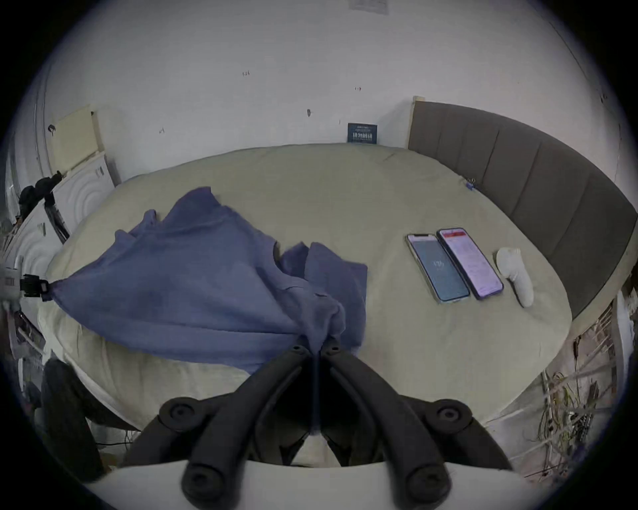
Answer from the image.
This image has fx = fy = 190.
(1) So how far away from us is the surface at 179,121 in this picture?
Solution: Roughly 75.1 cm.
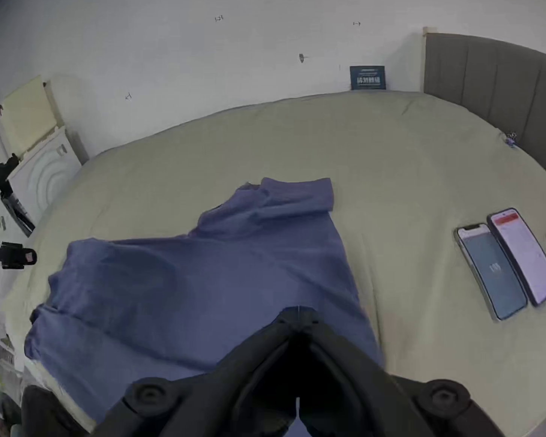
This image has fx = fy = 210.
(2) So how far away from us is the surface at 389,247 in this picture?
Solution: Roughly 23.9 cm.
